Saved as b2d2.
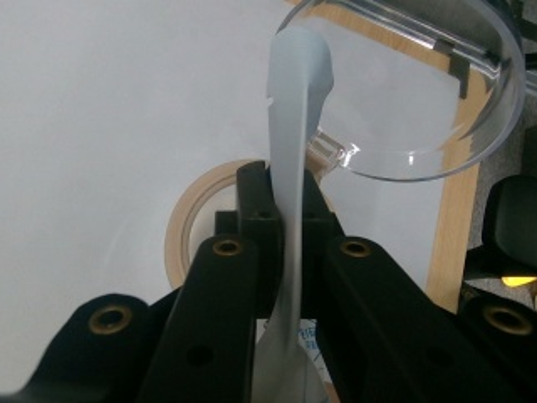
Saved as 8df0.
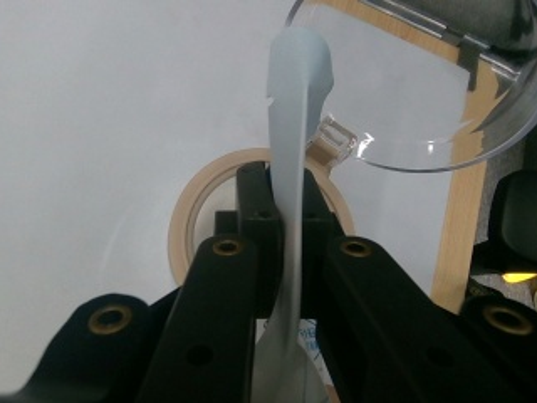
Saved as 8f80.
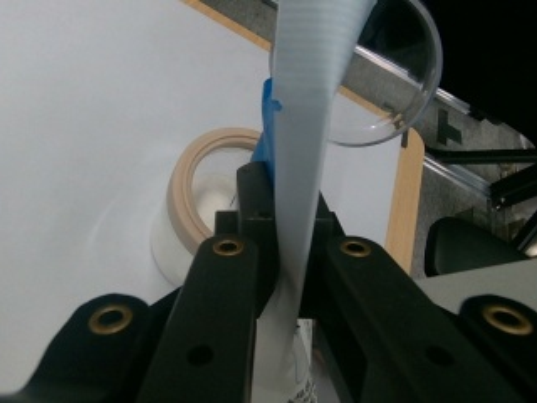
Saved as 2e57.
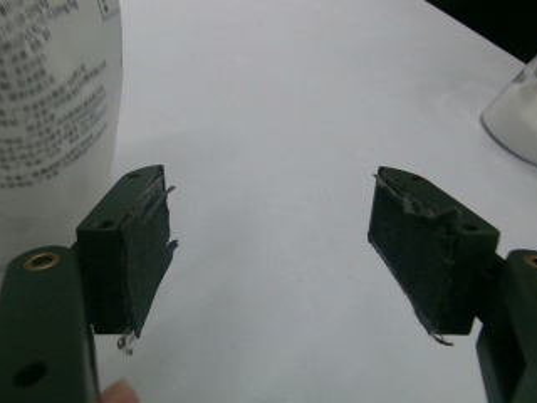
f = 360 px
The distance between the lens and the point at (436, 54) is 17.0 inches.
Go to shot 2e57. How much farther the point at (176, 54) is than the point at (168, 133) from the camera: 2.2 inches.
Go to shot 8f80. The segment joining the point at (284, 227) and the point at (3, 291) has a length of 8.2 inches.
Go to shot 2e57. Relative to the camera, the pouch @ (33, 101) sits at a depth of 3.4 inches.
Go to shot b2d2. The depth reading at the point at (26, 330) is 8.2 inches.
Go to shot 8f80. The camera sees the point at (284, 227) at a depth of 3.3 inches.
